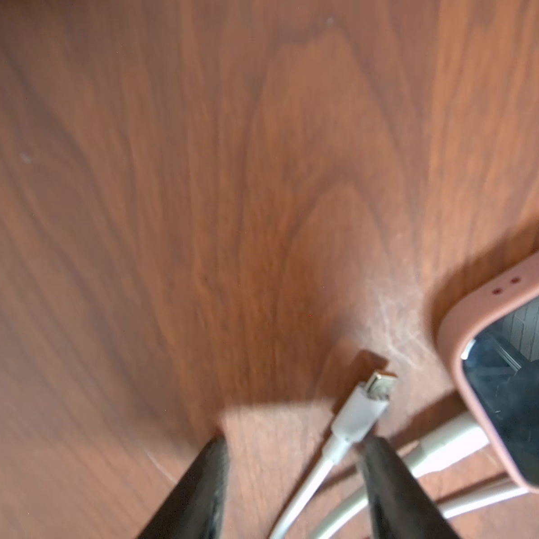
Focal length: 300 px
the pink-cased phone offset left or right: 0.057 m right
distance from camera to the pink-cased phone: 0.074 m
